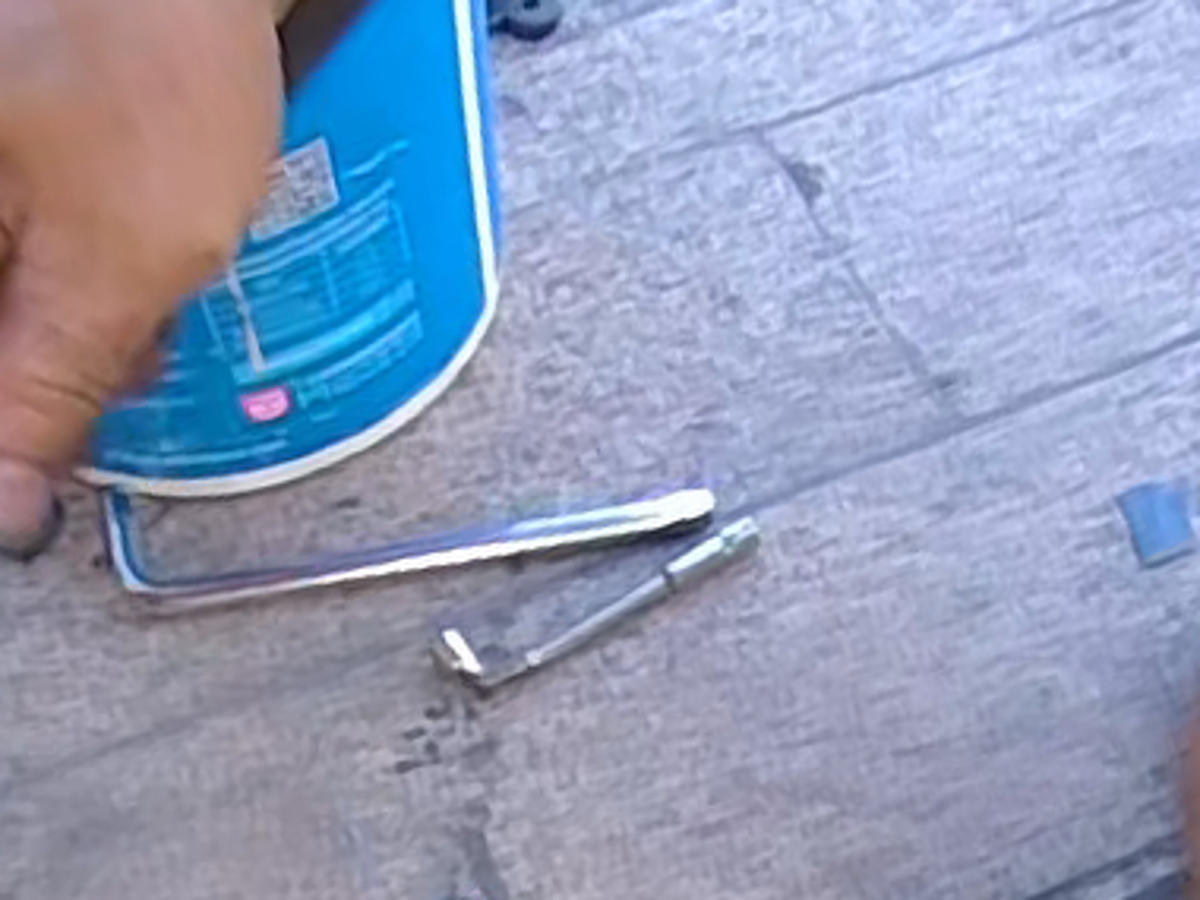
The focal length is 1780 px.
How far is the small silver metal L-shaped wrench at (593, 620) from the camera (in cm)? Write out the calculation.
Opposite edges: (438, 668), (759, 545)
Real span across the line of sight ~ 13.8 cm
Span in pixels = sqrt((759 - 438)**2 + (668 - 545)**2) = 344 px
Depth = focal length * real span / span in pixels = 1780 * 13.8 / 344 = 71.4 cm
